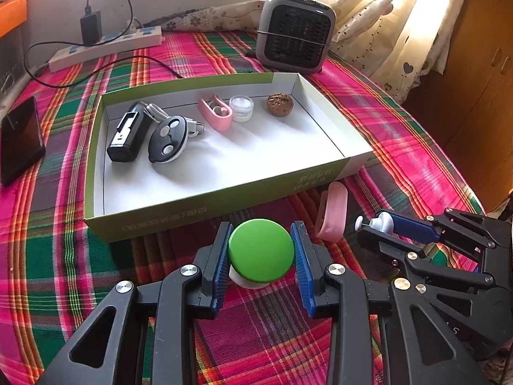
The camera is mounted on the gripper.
<question>Would it be a mistake to say the green lid is farther from the camera than the walnut?</question>
<answer>yes</answer>
<question>Consider two claims. First: the grey fan heater is farther from the lens than the green lid. Second: the green lid is farther from the lens than the grey fan heater. Which one is correct, the second claim or the first claim?</question>
<answer>the first claim</answer>
